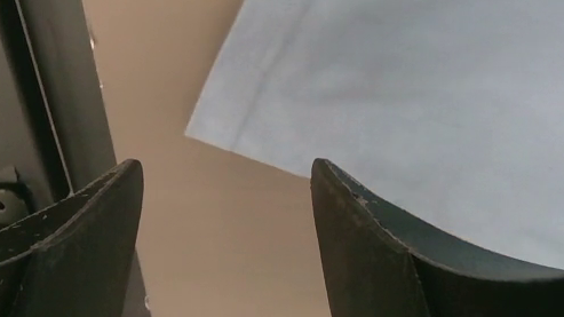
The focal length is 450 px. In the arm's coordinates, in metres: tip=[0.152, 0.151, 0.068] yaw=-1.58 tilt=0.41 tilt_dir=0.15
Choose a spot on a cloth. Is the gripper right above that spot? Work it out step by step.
Cloth: pixel (413, 44)
Spot straight below the gripper: (236, 96)
Gap right in the picture ≈ 0.073 m
Gap up in the picture ≈ 0.028 m
Picture right, in the arm's axes = (cos(yaw), sin(yaw)) = (cos(-1.58), sin(-1.58)) = (-0.009, -1.000)
Picture up, in the arm's axes = (-sin(yaw), cos(yaw)) = (1.000, -0.009)
Move = gap right × picture right + gap up × picture up = 0.073 × (-0.009, -1.000) + 0.028 × (1.000, -0.009) = (0.027, -0.073) m
New position = tip + move = (0.152, 0.151) + (0.027, -0.073) = (0.179, 0.078) m
Distance to move = √(0.027² + (-0.073)²) = 0.078 m
Lined up (within 0.02 m)? 0.078 ≥ 0.02, so no
